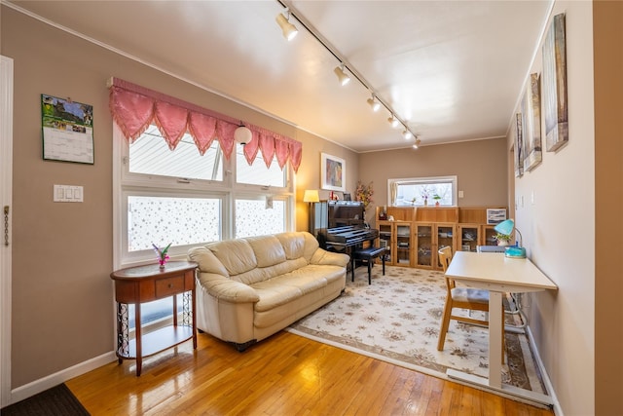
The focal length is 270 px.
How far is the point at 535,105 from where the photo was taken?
209 centimetres

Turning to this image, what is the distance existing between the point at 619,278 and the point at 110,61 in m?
3.46

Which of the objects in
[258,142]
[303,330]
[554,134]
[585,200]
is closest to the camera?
[585,200]

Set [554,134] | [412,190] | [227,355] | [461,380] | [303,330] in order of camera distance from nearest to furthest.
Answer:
[554,134]
[461,380]
[227,355]
[303,330]
[412,190]

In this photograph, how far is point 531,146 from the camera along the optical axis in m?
2.28

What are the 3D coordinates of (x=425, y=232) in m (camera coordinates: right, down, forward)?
(2.30, 0.49, 5.52)

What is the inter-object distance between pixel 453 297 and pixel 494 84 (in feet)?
7.50

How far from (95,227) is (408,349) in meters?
2.78

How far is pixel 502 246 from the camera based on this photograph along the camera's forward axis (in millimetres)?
3539

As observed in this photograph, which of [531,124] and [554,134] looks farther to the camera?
[531,124]

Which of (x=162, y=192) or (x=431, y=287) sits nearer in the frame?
(x=162, y=192)

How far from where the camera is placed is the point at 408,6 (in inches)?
69.7

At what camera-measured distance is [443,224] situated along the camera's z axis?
209 inches

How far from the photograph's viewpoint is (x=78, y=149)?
6.81 feet

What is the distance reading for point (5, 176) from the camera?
176cm

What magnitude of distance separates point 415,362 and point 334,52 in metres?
2.58

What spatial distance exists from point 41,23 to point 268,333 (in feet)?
9.64

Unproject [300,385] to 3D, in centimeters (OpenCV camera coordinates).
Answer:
(-8, 125, 194)

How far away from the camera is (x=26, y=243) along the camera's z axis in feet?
6.08

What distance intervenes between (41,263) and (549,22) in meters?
3.82

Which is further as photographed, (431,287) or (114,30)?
(431,287)

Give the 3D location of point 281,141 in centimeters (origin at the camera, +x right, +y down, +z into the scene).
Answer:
(-43, -96, 399)

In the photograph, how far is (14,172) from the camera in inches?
71.1
